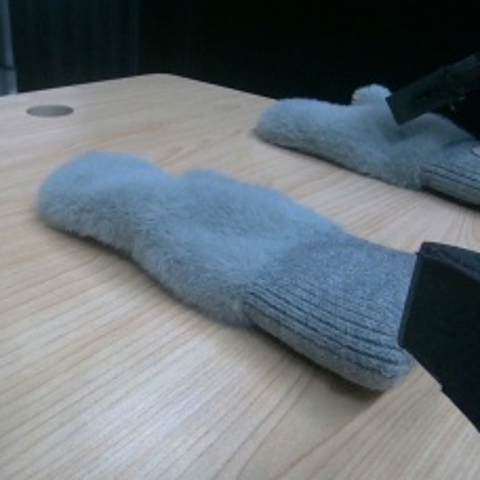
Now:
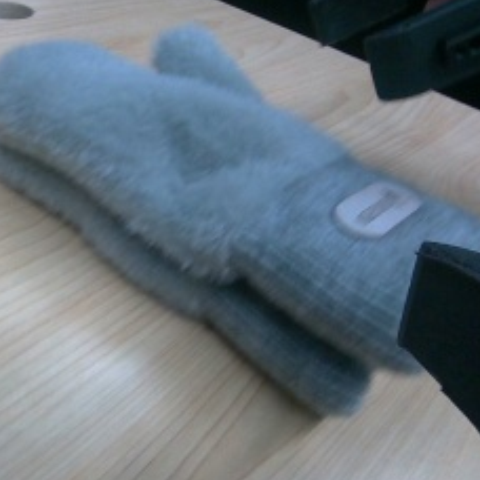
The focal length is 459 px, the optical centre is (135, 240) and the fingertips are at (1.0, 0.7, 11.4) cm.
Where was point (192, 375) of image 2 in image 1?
[244, 373]
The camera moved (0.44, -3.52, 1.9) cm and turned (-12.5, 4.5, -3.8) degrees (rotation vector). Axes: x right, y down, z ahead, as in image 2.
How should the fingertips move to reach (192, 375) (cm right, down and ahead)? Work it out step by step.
In image 1: (244, 373)
Lens distortion: small
Without the rotation = (244, 373) rotated by (12.5, -4.5, 3.8) degrees = (198, 274)
Disparity in y = 274 - 375 = -101 px
Pixels from centre = 274 - 240 = 34 px
Depth = (focal length * move down - pixels from centre * move ahead) / disparity = (459 * (-3.52) - 34 * 1.9) / (-101) = (-1615.68 - 64.6) / (-101) = -1680.28 / (-101) = 16.6 cm
Right of the camera = (x - centre x) * depth / focal length = (192 - 135) * 16.6 / 459 = 2.1 cm
Down from the camera = (y - centre y) * depth / focal length = (375 - 240) * 16.6 / 459 = 4.9 cm
Offset = (right, down, depth) - fingertips = (2.1, 4.9, 16.6) - (1.0, 0.7, 11.4) = (1.1, 4.2, 5.2) cm
Is that point where the fingertips would close? no
